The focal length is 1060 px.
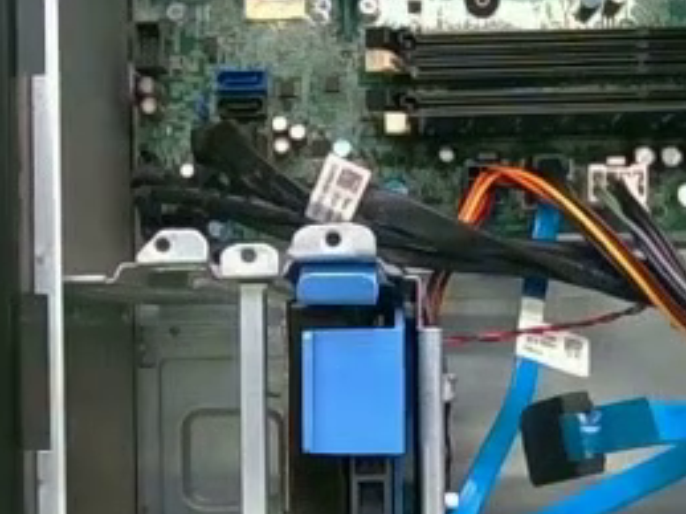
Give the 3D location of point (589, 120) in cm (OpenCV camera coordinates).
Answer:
(7.7, -4.3, 33.7)

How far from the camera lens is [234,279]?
228mm

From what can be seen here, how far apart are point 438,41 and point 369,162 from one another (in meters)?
0.046

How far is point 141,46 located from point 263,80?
4.4cm

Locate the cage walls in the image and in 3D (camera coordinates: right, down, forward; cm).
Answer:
(189, 483), at (-5.5, 8.1, 37.2)

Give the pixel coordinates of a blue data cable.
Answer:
(634, 427)

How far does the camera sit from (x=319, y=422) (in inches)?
8.55

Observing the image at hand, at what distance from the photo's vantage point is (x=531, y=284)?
31.4 cm

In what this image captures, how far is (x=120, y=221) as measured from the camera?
346mm

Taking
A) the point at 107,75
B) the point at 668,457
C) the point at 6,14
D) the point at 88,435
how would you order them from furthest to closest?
1. the point at 107,75
2. the point at 88,435
3. the point at 668,457
4. the point at 6,14

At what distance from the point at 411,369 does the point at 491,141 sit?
0.145 m

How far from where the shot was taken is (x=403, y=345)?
0.222 metres

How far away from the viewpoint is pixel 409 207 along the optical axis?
291 millimetres

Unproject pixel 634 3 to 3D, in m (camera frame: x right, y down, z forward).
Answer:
(0.098, -0.085, 0.363)

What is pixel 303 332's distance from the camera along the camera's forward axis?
0.218 metres

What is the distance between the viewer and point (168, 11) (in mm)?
369

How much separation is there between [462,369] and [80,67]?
162mm

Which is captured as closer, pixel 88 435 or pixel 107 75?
pixel 88 435

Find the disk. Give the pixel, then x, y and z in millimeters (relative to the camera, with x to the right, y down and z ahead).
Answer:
(353,390), at (2, 28, 218)

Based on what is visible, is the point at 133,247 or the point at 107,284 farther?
the point at 133,247
